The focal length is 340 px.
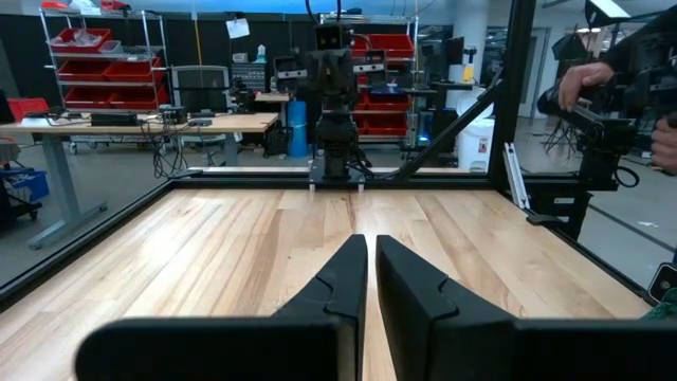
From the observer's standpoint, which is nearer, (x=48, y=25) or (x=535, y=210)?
(x=535, y=210)

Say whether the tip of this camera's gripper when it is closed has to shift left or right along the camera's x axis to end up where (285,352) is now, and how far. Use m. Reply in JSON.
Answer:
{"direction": "left", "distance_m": 0.016}

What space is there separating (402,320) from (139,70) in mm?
5508

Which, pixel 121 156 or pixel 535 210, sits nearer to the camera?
pixel 535 210

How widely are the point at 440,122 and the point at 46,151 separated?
3713 mm

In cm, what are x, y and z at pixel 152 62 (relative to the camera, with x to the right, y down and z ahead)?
(-255.3, -176.7, 459.9)

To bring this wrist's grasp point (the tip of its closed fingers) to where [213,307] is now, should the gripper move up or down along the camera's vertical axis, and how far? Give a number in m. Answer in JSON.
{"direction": "down", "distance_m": 0.107}

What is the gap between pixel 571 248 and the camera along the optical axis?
520mm

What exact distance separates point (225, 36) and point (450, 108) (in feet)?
10.649

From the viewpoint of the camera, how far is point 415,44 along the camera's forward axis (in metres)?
4.619

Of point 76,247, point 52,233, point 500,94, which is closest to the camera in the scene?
point 76,247

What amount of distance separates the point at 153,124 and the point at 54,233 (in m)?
1.143

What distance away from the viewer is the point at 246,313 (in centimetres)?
36.8

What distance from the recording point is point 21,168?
9.809ft

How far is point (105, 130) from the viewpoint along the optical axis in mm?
1969

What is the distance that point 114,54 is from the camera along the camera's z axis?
445.4 centimetres

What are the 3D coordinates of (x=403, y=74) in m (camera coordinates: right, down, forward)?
(0.831, -1.590, 4.573)

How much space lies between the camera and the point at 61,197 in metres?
2.488

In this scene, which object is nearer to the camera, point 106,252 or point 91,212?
point 106,252

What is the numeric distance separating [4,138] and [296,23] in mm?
3569

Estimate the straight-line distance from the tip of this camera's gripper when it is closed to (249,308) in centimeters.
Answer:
31.0

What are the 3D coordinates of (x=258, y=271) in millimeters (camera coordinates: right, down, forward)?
(-108, 102, 448)

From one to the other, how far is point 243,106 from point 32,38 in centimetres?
380.3

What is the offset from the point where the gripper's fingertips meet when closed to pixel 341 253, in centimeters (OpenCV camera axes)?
(-1.0, -0.3, -1.9)

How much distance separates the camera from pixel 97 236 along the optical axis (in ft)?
1.701

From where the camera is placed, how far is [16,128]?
193.4 centimetres

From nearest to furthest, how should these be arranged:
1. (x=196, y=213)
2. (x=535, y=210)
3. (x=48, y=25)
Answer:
(x=196, y=213) → (x=535, y=210) → (x=48, y=25)
